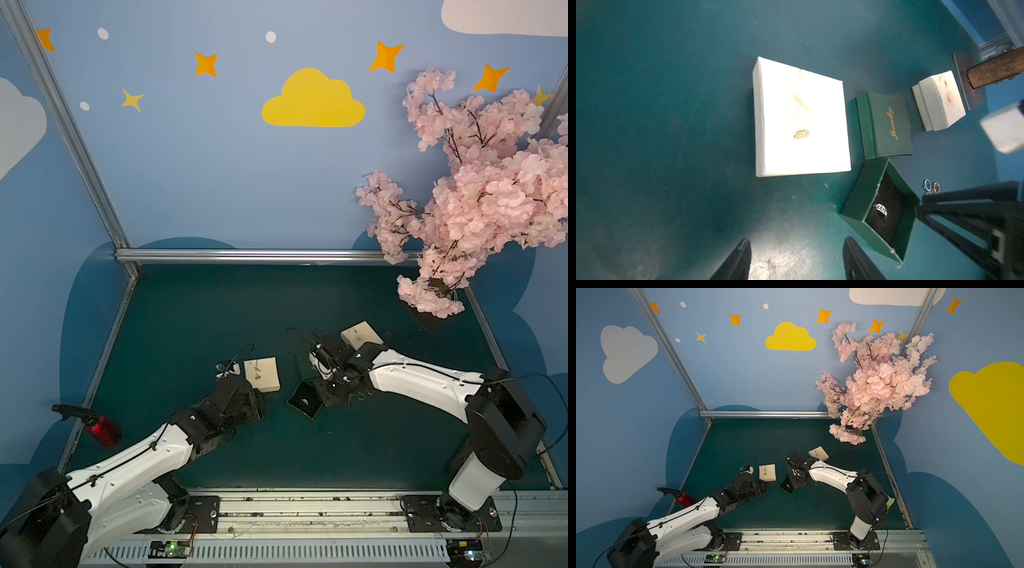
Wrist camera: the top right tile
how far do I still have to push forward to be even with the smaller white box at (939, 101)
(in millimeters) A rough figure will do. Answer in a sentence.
The approach depth from the fingertips to the smaller white box at (939, 101) is about 202 millimeters.

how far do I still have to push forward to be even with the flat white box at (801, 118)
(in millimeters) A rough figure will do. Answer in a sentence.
The approach depth from the fingertips to the flat white box at (801, 118) is about 65 millimeters.

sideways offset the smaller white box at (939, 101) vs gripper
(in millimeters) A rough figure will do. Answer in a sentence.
The arm's lateral step to align the jaws with the smaller white box at (939, 101) is 235 millimeters to the right.

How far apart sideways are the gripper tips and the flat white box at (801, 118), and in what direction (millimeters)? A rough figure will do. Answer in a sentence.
The TCP must translate sideways to align with the flat white box at (801, 118), by 3 millimeters to the right.

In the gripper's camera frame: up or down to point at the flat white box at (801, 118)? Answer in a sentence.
Per the wrist feed, pointing the jaws at the flat white box at (801, 118) needs a move up.

